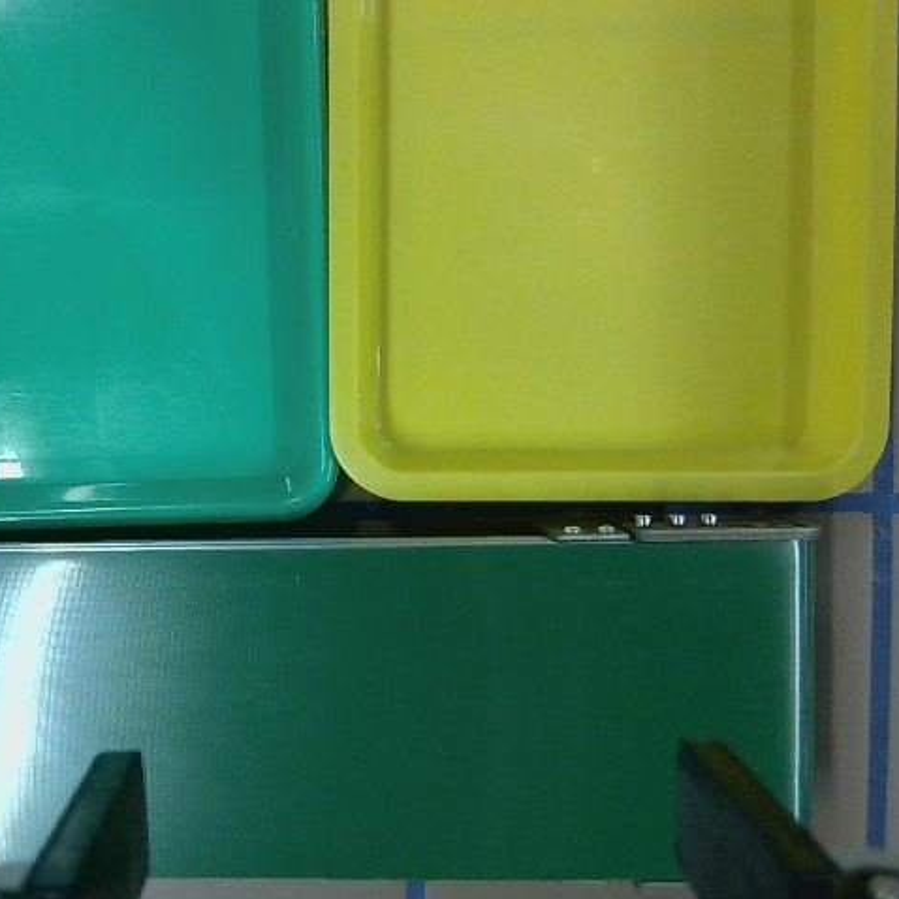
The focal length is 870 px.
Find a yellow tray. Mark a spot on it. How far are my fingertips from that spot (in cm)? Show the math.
Where the fingertips would meet: pixel (404, 766), depth ≈ 16.0 cm
Yellow tray: pixel (599, 245), depth ≈ 44.0 cm
Forward = object depth - fingertip depth = 44.0 - 16.0 = 28.0 cm
Right of the fingertips ≈ 11.8 cm
Down from the fingertips ≈ -16.1 cm
Distance = √(forward² + right² + down²) = √(28.0² + 11.8² + (-16.1)²) = 34.4 cm
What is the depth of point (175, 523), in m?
0.445
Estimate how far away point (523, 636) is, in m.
0.385
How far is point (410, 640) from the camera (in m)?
0.387
